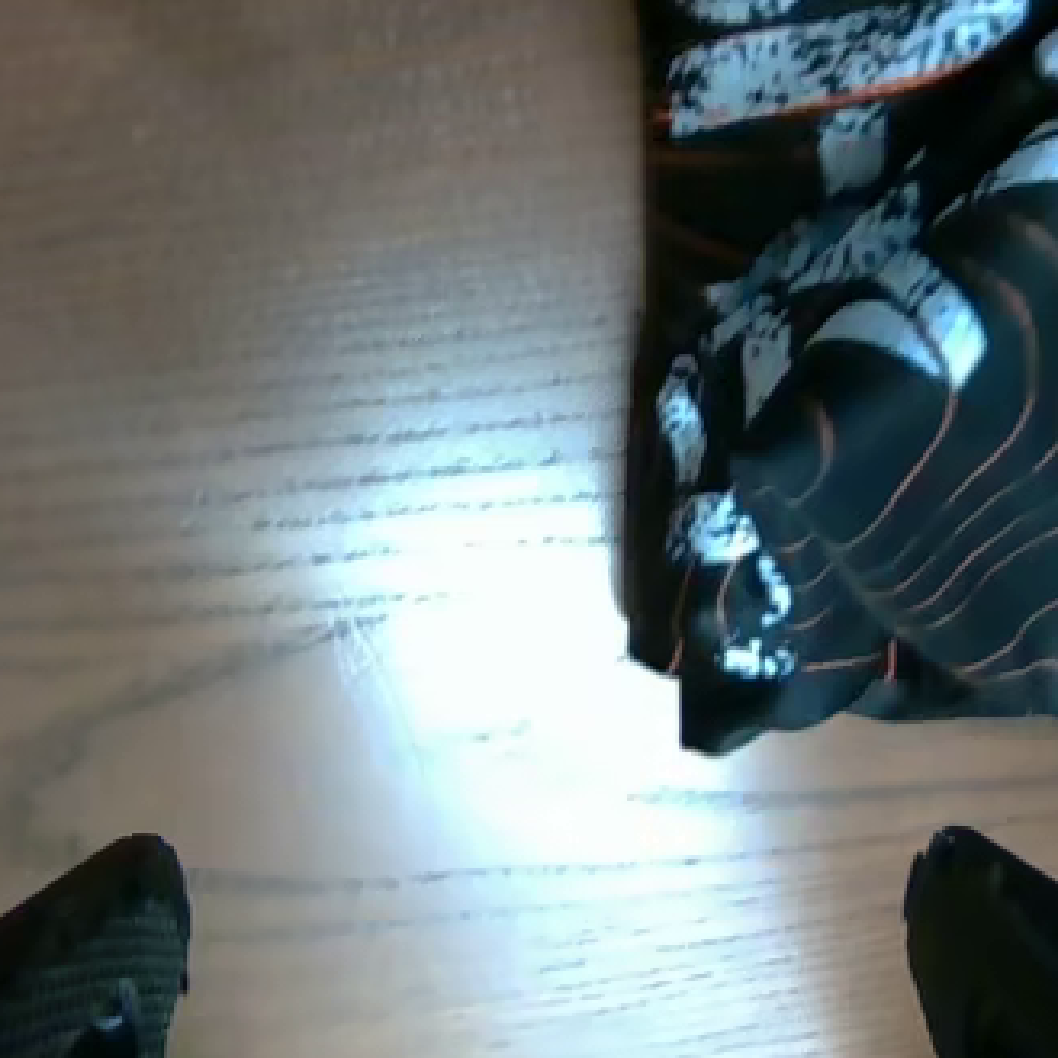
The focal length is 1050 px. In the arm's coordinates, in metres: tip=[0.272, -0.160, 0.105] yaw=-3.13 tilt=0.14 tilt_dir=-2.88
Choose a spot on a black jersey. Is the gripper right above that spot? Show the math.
Black jersey: at (1027, 419)
Where the gripper would land: (465, 446)
Gap right in the image ≈ 0.073 m
Gap up in the image ≈ 0.024 m
Image right, in the arm's axes = (cos(yaw), sin(yaw)) = (cos(-3.13), sin(-3.13)) = (-1.000, -0.012)
Image up, in the arm's axes = (-sin(yaw), cos(yaw)) = (0.012, -1.000)
Move = gap right × image right + gap up × image up = 0.073 × (-1.000, -0.012) + 0.024 × (0.012, -1.000) = (-0.073, -0.025) m
Target = tip + move = (0.272, -0.160) + (-0.073, -0.025) = (0.199, -0.185) m
Length of the move = √((-0.073)² + (-0.025)²) = 0.077 m
Lined up (within 0.02 m)? 0.077 ≥ 0.02, so no
